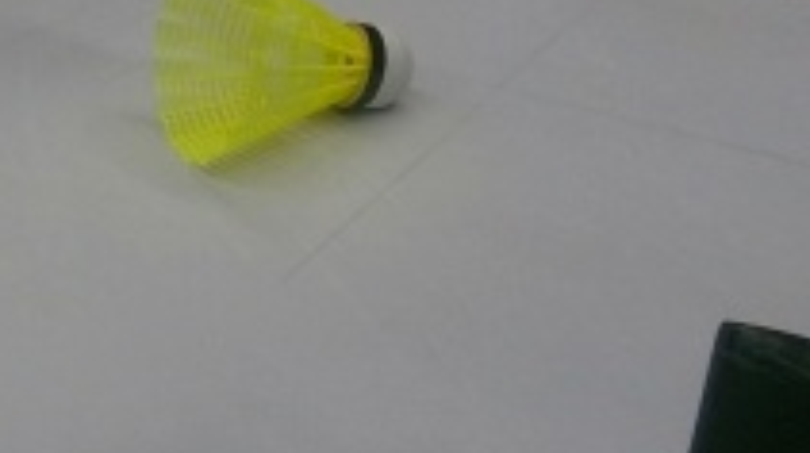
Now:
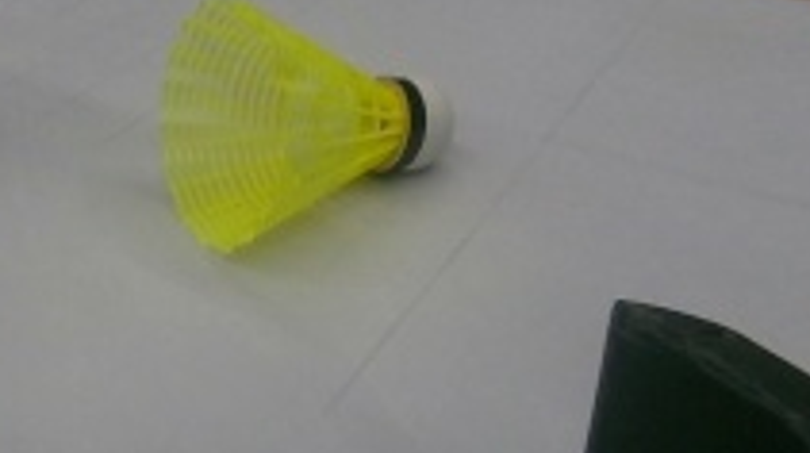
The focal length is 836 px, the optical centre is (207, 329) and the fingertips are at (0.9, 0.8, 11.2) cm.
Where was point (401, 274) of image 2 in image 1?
[355, 187]
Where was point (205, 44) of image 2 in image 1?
out of view
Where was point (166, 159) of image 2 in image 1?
[158, 92]
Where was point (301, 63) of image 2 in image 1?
out of view
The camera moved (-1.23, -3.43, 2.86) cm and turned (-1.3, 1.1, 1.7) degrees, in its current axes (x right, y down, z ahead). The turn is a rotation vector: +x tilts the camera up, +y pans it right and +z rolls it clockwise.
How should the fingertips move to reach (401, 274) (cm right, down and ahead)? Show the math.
Same point in image 1: (355, 187)
Lens distortion: small
Corrected for the turn = (355, 187) rotated by (1.3, -1.1, -1.7) degrees = (335, 164)
Shift in y = 164 − 274 = -110 px
Pixels from centre = 164 − 329 = -165 px
Depth = (focal length × move down − pixels from centre × move ahead) ÷ shift = (836 × (-3.43) − (-165) × 2.86) ÷ (-110) = (-2867.48 − (-471.9)) ÷ (-110) = -2395.58 ÷ (-110) = 21.8 cm
Right of the camera = (x − centre x) × depth ÷ focal length = (401 − 207) × 21.8 ÷ 836 = 5.1 cm
Down from the camera = (y − centre y) × depth ÷ focal length = (274 − 329) × 21.8 ÷ 836 = -1.4 cm
From the fingertips = (right, down, depth) − fingertips = (5.1, -1.4, 21.8) − (0.9, 0.8, 11.2) = (4.2, -2.2, 10.6) cm
Between the fingers? no
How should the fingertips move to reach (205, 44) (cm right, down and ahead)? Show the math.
Same point in image 1: out of view, so can't triangulate
Estimated depth ≈ 22.2 cm
Right of the camera = (x − centre x) × depth ÷ focal length = (205 − 207) × 22.2 ÷ 836 = -0.1 cm
Down from the camera = (y − centre y) × depth ÷ focal length = (44 − 329) × 22.2 ÷ 836 = -7.6 cm
From the fingertips = (right, down, depth) − fingertips = (-0.1, -7.6, 22.2) − (0.9, 0.8, 11.2) = (-1.0, -8.4, 11.0) cm
Between the fingers? no
